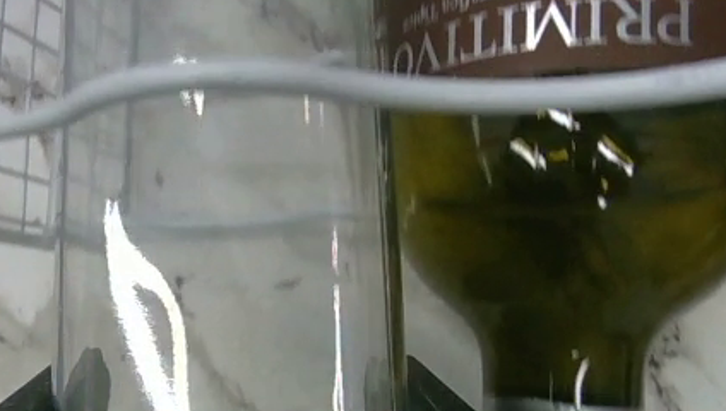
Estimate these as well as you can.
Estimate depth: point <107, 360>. 10.8 cm
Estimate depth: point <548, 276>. 13.0 cm
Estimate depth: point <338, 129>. 12.2 cm
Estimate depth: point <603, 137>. 12.1 cm
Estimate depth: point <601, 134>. 12.1 cm
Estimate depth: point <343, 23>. 12.9 cm
